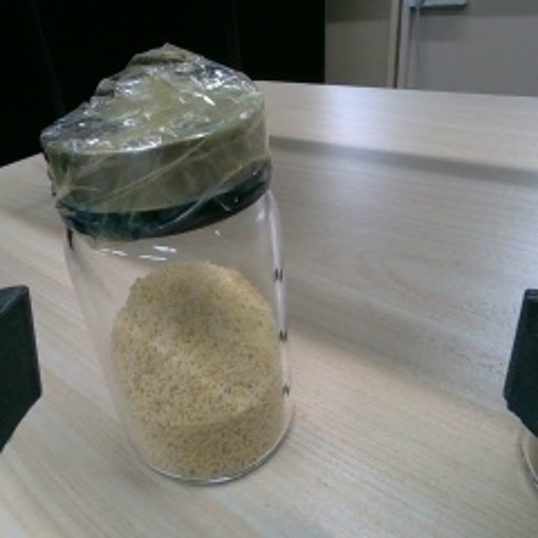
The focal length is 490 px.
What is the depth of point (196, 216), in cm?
10.7
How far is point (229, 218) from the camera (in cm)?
11.2
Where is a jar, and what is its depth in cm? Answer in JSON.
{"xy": [155, 153], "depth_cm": 9.9}
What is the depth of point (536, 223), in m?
0.266
